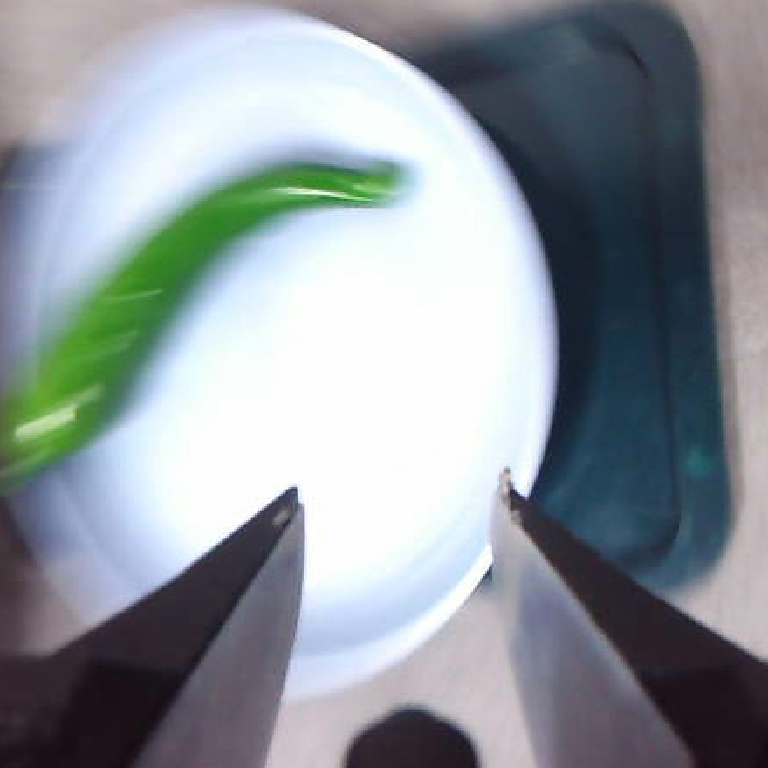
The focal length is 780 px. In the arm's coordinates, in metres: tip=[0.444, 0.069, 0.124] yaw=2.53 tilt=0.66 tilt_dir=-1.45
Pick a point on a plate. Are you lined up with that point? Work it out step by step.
Plate: pixel (360, 358)
Where the gripper would land if lowered straight down: (557, 481)
Error right in the picture: about -0.060 m
Error up in the picture: about 0.036 m
Picture right, in the arm's axes = (cos(yaw), sin(yaw)) = (cos(2.53), sin(2.53)) = (-0.819, 0.574)
Picture up, in the arm's axes = (-sin(yaw), cos(yaw)) = (-0.574, -0.819)
Move = error right * picture right + error up * picture up = -0.060 * (-0.819, 0.574) + 0.036 * (-0.574, -0.819) = (0.028, -0.064) m
Target = tip + move = (0.444, 0.069) + (0.028, -0.064) = (0.472, 0.005) m
Distance to move = sqrt(0.028^2 + (-0.064)^2) = 0.070 m
Lined up (within 0.02 m)? 0.070 >= 0.02, so no
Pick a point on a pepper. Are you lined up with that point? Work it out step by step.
Pepper: pixel (61, 402)
Where the gripper would land if lowered straight down: (557, 481)
Error right in the picture: about -0.155 m
Error up in the picture: about 0.022 m
Picture right, in the arm's axes = (cos(yaw), sin(yaw)) = (cos(2.53), sin(2.53)) = (-0.819, 0.574)
Picture up, in the arm's axes = (-sin(yaw), cos(yaw)) = (-0.574, -0.819)
Move = error right * picture right + error up * picture up = -0.155 * (-0.819, 0.574) + 0.022 * (-0.574, -0.819) = (0.114, -0.107) m
Target = tip + move = (0.444, 0.069) + (0.114, -0.107) = (0.558, -0.038) m
Distance to move = sqrt(0.114^2 + (-0.107)^2) = 0.156 m
Lined up (within 0.02 m)? 0.156 >= 0.02, so no
